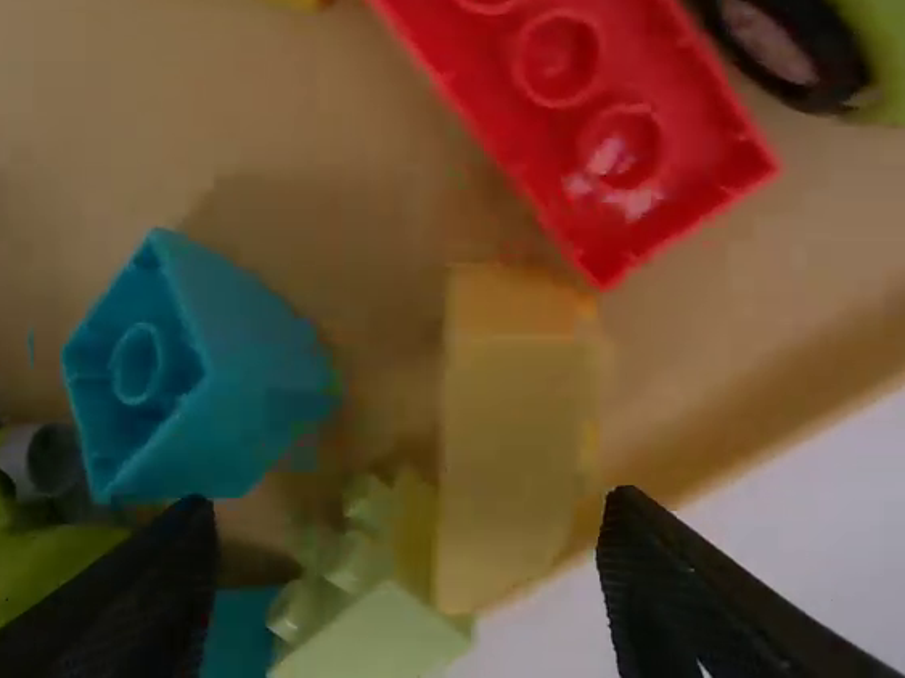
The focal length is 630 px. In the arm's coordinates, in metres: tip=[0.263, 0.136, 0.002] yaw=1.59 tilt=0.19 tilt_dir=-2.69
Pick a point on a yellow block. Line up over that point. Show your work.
Yellow block: pixel (515, 428)
Spot straight below the gripper: (422, 431)
Offset right in the picture ≈ 0.015 m
Offset up in the picture ≈ 0.017 m
Picture right, in the arm's axes = (cos(yaw), sin(yaw)) = (cos(1.59), sin(1.59)) = (-0.019, 1.000)
Picture up, in the arm's axes = (-sin(yaw), cos(yaw)) = (-1.000, -0.019)
Move = offset right × picture right + offset up × picture up = 0.015 × (-0.019, 1.000) + 0.017 × (-1.000, -0.019) = (-0.017, 0.015) m
Target = tip + move = (0.263, 0.136) + (-0.017, 0.015) = (0.246, 0.151) m
Distance to move = √((-0.017)² + 0.015²) = 0.023 m
Lined up to begin with (within 0.02 m)? 0.023 ≥ 0.02, so no
